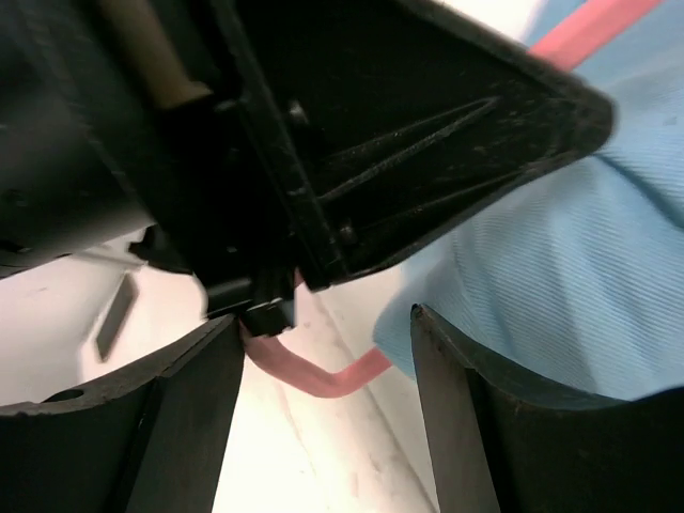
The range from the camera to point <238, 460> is 45.5 cm.
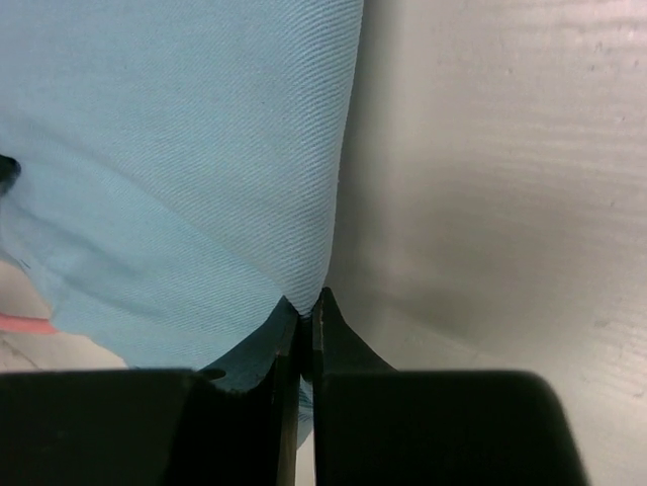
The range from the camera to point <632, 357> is 12.3 cm.
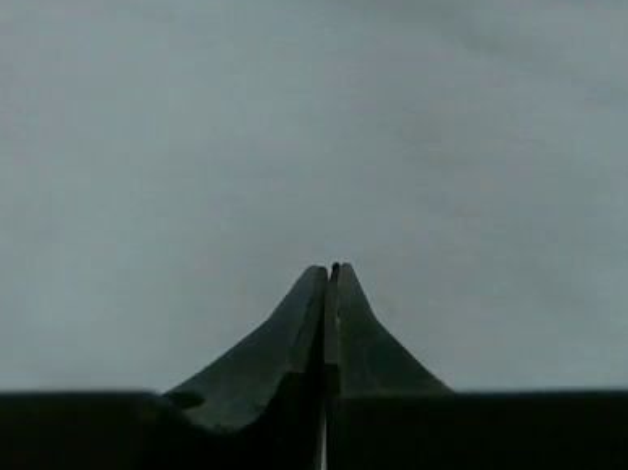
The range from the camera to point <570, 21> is 20.2 cm.
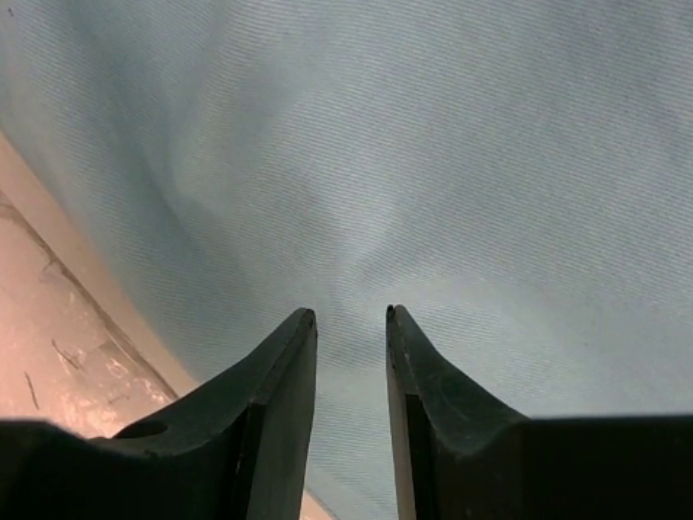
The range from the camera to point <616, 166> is 17.7 cm.
